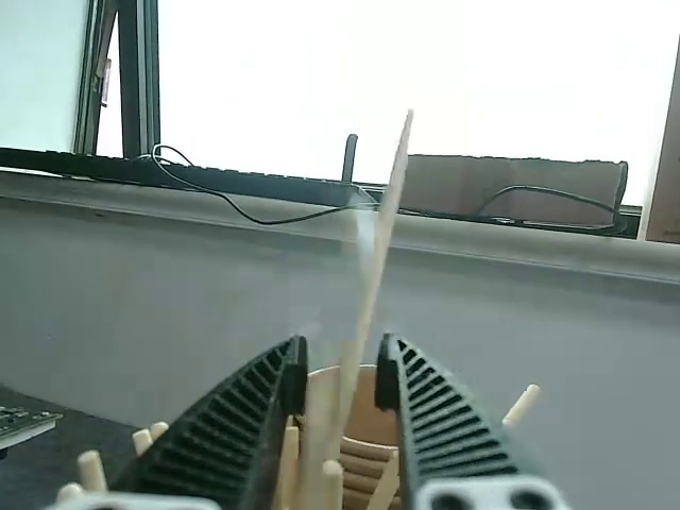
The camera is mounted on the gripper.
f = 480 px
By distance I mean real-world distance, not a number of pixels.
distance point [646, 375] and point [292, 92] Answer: About 540mm.
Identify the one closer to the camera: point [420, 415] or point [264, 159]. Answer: Point [420, 415].
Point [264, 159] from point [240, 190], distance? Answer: About 127mm.
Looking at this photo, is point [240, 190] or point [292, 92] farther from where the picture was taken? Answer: Point [292, 92].
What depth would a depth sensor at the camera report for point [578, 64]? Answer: About 555mm.
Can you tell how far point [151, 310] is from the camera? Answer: About 613mm.
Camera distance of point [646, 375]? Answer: About 445mm.
